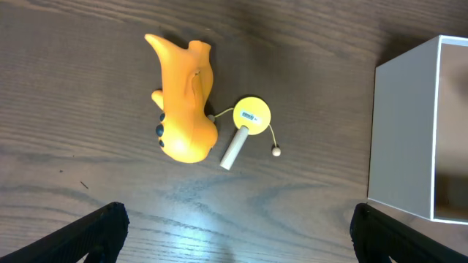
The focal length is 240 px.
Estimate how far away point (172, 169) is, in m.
0.31
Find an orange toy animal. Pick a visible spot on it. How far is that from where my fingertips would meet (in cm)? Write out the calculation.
Where the fingertips would meet: at (233, 215), depth ≈ 9.5 cm
Orange toy animal: at (186, 130), depth ≈ 25.2 cm
Forward = object depth − fingertip depth = 25.2 − 9.5 = 15.7 cm
Right of the fingertips ≈ -5.2 cm
Down from the fingertips ≈ -3.5 cm
Total distance = √(forward² + right² + down²) = √(15.7² + (-5.2)² + (-3.5)²) = 16.9 cm
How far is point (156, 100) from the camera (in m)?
0.30
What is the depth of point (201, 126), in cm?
26.3
